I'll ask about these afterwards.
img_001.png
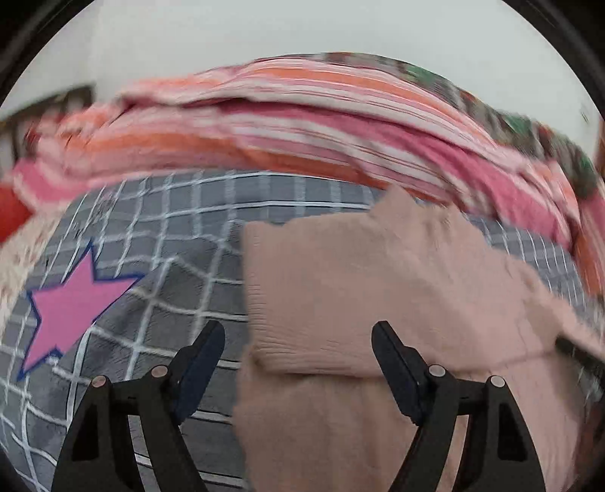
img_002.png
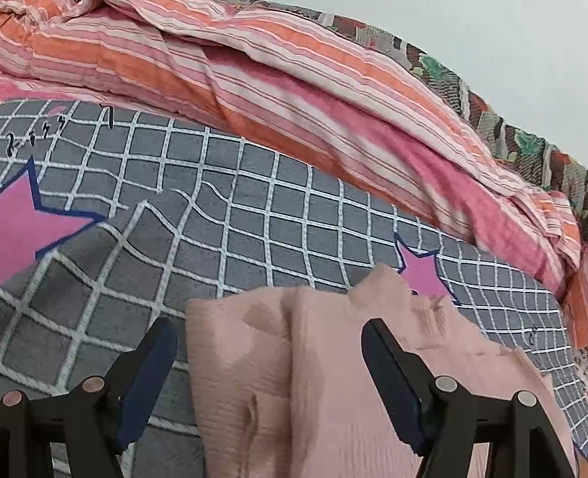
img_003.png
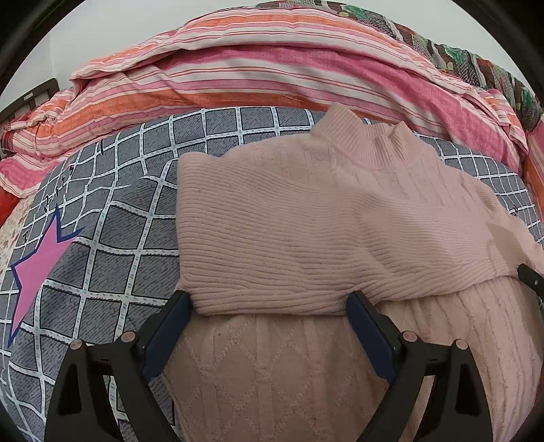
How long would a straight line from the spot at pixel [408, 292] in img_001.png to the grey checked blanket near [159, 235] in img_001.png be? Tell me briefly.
I'd say 263 millimetres.
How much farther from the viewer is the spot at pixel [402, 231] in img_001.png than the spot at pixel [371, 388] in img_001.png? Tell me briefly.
123 millimetres, approximately.
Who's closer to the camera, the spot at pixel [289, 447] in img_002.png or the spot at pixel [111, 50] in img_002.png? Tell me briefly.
Going with the spot at pixel [289, 447] in img_002.png.
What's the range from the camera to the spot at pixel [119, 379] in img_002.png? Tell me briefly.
It's 67 millimetres away.
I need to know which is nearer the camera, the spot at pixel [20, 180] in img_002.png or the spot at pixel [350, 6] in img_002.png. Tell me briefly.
The spot at pixel [20, 180] in img_002.png, I think.
